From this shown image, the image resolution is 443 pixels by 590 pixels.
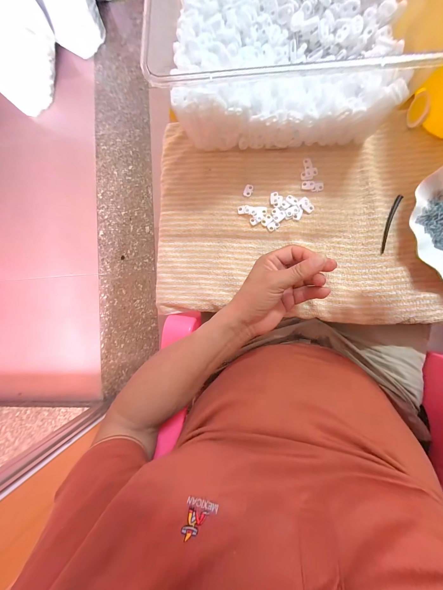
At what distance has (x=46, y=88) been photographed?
98.0cm

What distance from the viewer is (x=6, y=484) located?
0.447 m

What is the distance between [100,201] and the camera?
0.949 meters

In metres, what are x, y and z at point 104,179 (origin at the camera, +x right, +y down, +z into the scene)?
(-0.502, -0.497, 0.947)

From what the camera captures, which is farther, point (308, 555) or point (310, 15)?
point (310, 15)

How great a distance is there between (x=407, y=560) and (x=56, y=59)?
1667 millimetres

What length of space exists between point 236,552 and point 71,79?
1625 millimetres

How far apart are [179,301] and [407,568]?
33.5 centimetres

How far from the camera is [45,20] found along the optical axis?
876 millimetres

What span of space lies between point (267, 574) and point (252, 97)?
1.473 ft

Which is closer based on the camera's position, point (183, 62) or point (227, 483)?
point (227, 483)

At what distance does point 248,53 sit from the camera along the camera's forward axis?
0.283 metres

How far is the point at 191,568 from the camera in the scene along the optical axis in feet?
0.508

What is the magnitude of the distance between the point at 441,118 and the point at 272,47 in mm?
240

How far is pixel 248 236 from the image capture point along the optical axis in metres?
0.347

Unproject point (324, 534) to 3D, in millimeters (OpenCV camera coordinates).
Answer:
(80, 186, 171)

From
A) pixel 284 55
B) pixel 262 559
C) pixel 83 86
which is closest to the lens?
pixel 262 559

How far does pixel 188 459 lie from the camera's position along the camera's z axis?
0.230m

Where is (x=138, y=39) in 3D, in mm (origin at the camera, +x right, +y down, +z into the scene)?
(-350, -1073, 924)

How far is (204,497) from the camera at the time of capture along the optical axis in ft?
0.632

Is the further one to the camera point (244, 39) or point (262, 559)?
point (244, 39)

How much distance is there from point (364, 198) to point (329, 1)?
0.245 m

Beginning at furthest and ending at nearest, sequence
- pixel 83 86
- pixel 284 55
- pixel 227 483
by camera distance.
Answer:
pixel 83 86 → pixel 284 55 → pixel 227 483
